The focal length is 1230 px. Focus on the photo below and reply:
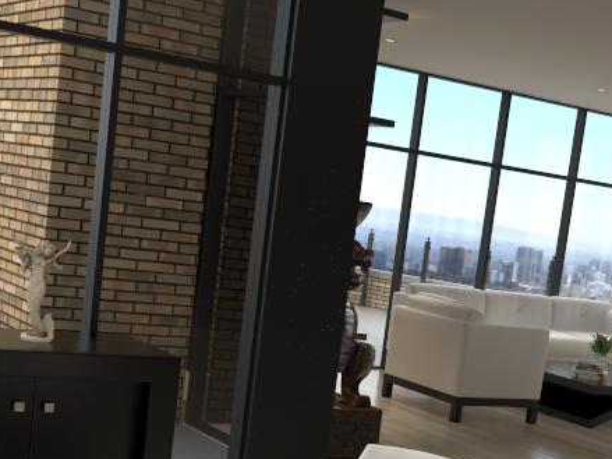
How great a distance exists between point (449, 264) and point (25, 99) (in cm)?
673

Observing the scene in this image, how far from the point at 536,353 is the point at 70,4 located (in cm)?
485

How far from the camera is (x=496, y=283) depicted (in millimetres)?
12194

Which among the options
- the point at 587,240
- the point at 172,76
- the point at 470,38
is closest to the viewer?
the point at 172,76

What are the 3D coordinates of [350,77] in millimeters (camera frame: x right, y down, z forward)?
(233, -756, 6429)

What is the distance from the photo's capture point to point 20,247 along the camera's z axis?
5265mm

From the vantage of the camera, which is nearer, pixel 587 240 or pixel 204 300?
pixel 204 300

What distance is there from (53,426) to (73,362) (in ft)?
0.99

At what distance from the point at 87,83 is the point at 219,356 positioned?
1464 millimetres

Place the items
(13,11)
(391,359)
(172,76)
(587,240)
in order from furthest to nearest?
(587,240) → (391,359) → (172,76) → (13,11)

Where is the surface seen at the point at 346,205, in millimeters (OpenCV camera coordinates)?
(212, -118, 6479)

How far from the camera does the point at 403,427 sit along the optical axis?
8496mm

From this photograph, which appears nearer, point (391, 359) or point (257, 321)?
point (257, 321)

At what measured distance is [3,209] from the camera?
5.72 m

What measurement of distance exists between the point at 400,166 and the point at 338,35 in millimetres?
5198

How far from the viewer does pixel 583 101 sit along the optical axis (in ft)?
39.0

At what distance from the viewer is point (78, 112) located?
19.2 feet

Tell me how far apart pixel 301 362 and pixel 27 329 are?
1.48 metres

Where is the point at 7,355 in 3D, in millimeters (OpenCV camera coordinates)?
(-1173, 500, 4964)

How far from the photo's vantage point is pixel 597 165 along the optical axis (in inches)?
500

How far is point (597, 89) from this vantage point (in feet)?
35.4

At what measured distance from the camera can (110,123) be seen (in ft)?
19.3
